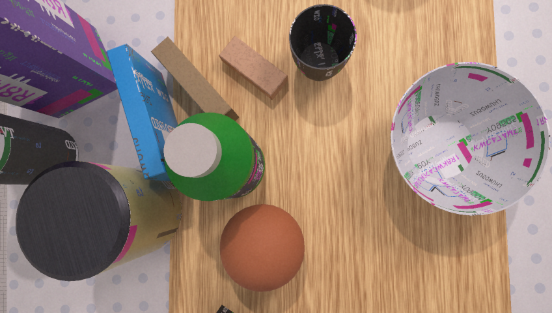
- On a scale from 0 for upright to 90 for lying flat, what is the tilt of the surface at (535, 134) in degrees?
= 17
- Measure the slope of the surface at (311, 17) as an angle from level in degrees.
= 87
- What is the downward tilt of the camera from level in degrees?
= 84
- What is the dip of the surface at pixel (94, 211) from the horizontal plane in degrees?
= 0
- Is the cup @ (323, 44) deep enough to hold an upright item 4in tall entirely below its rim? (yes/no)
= No.
